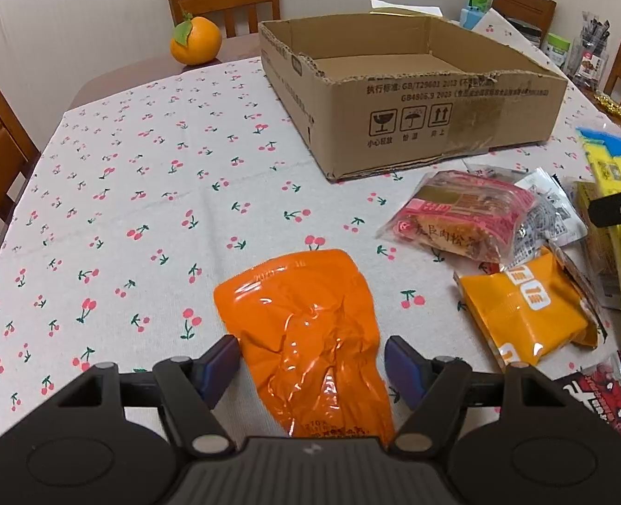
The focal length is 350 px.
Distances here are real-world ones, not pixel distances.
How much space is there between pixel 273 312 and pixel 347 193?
117 millimetres

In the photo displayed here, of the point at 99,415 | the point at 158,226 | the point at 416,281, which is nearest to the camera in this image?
the point at 99,415

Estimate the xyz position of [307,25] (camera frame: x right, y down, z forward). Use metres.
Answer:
(-0.005, -0.281, 0.361)

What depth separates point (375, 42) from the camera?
0.40 meters

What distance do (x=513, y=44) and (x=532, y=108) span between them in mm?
357

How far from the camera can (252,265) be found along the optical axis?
0.20 meters

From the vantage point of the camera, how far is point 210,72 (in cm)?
41.5

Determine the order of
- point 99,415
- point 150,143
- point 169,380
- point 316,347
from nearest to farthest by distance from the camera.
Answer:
point 99,415 < point 169,380 < point 316,347 < point 150,143

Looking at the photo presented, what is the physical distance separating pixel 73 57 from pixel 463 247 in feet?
4.52

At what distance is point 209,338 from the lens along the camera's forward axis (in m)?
0.17

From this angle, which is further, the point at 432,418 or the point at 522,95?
the point at 522,95

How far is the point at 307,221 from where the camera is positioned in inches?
8.68

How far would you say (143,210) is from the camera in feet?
0.77

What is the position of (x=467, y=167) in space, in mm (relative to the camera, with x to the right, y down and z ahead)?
(128, -70, 255)

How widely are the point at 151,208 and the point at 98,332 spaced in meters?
0.10

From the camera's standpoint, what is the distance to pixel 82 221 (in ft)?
0.76

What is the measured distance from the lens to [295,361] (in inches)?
5.33

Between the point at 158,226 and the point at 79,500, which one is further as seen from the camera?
the point at 158,226

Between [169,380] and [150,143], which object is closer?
[169,380]

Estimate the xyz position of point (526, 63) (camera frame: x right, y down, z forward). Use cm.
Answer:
(22.7, -20.2, 27.2)

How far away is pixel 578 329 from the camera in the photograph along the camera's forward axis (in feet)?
0.43

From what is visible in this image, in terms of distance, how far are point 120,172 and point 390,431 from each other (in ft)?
0.95

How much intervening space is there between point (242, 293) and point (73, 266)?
0.466ft
